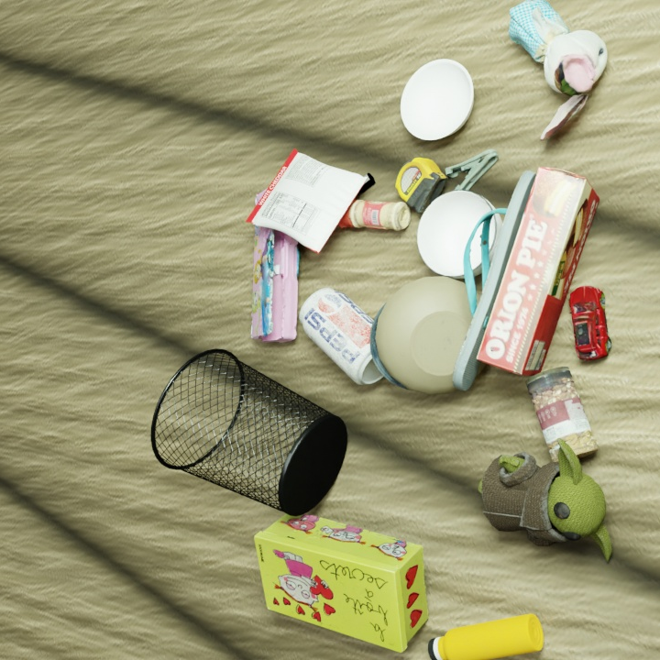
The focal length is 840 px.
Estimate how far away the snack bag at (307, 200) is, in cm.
118.8
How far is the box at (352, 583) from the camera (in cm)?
109.6
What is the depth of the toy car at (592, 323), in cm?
101.1
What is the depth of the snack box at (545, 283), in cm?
100.1
